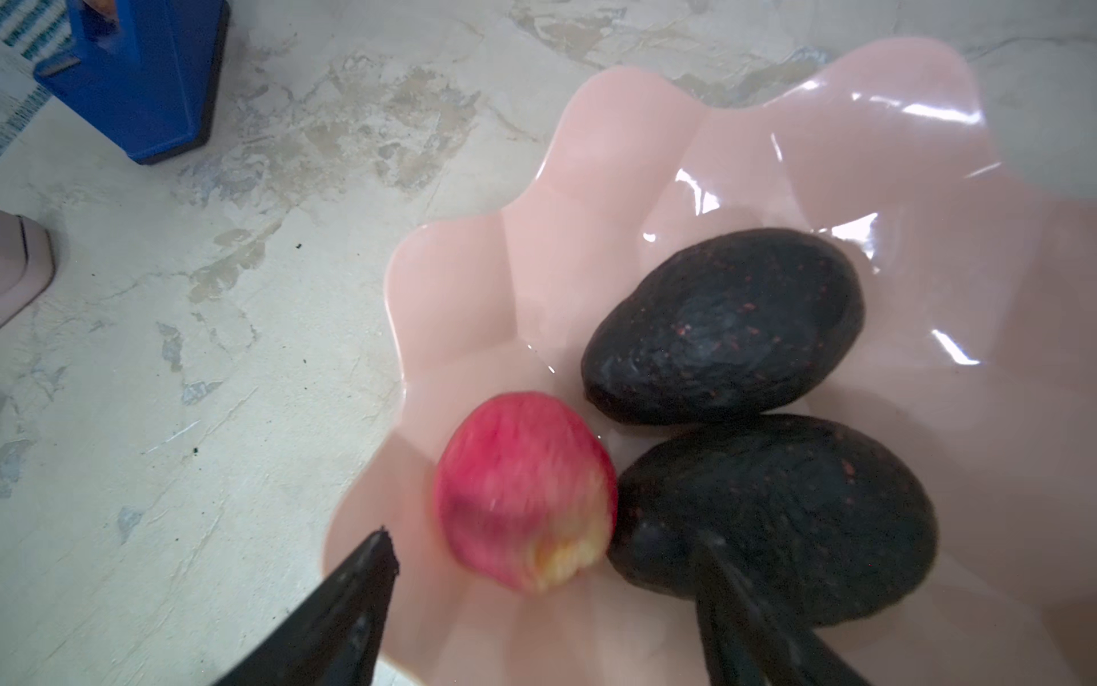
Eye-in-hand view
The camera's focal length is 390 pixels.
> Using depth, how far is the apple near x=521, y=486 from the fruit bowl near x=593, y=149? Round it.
12 centimeters
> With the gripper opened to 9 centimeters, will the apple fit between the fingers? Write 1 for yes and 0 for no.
1
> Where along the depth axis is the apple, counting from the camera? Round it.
11 centimeters
